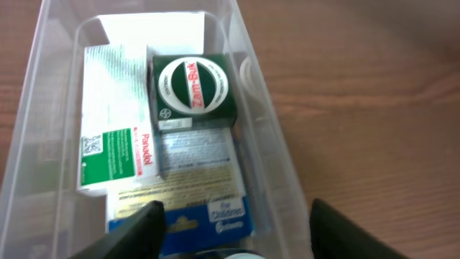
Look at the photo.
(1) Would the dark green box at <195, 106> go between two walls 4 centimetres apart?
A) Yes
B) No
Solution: B
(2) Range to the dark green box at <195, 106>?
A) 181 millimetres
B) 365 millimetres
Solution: A
